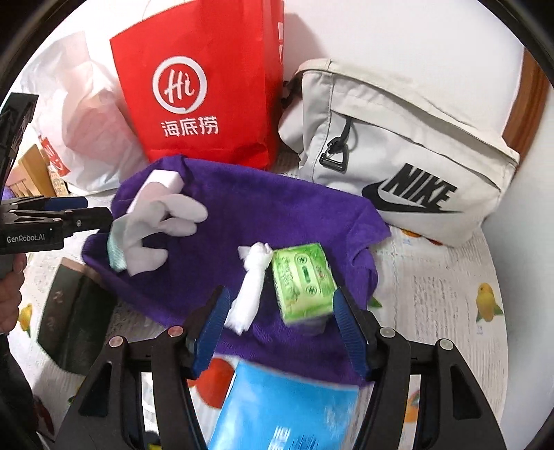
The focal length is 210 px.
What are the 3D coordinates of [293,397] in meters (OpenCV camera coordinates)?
(0.007, 0.104, 0.108)

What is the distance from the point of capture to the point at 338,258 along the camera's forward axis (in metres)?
0.228

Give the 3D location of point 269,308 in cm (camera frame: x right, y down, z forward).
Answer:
(-1.2, 7.1, 19.9)

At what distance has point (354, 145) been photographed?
0.693 feet

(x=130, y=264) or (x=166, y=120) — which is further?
(x=166, y=120)

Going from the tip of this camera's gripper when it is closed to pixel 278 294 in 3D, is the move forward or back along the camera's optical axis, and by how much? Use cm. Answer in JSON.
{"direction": "forward", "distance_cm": 5.9}

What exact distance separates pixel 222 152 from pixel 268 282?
195mm

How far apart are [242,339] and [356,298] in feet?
0.354

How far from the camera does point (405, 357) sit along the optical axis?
58 mm

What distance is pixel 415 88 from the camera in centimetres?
17.0

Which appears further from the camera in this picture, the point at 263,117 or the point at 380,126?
the point at 263,117

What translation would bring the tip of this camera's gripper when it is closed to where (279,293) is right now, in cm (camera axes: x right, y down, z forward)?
(-0.3, 1.5, 5.8)

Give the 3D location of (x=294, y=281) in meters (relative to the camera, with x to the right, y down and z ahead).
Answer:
(0.012, 0.042, 0.189)

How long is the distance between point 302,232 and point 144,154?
32.4 cm

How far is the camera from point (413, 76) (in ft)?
0.755

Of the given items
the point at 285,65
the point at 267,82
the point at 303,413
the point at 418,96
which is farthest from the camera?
the point at 285,65

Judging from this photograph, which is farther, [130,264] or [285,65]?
[285,65]

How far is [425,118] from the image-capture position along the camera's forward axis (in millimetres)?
168

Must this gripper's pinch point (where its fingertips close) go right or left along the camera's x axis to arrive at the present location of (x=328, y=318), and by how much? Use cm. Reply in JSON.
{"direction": "right", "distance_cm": 4.2}

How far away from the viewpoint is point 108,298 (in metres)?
0.178

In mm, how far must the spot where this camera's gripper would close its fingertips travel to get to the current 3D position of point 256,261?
73

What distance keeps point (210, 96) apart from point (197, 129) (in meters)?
0.056

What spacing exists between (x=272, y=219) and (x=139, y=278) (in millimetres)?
179

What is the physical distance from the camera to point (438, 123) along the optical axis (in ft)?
0.544

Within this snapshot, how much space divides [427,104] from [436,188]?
0.099 meters

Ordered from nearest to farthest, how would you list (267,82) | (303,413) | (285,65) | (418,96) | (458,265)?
(303,413) < (418,96) < (267,82) < (458,265) < (285,65)

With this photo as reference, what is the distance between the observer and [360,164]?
0.215 m
